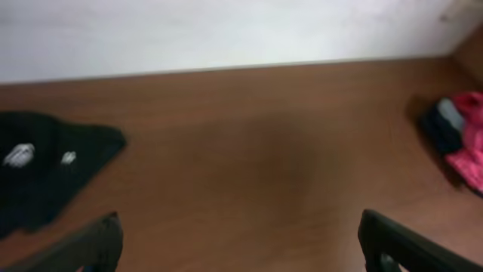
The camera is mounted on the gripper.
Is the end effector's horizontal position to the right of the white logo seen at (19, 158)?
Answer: yes
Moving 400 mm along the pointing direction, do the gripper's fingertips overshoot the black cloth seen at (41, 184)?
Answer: yes
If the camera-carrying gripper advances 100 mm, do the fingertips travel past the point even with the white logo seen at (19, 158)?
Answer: no
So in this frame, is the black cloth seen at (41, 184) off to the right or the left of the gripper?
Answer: left
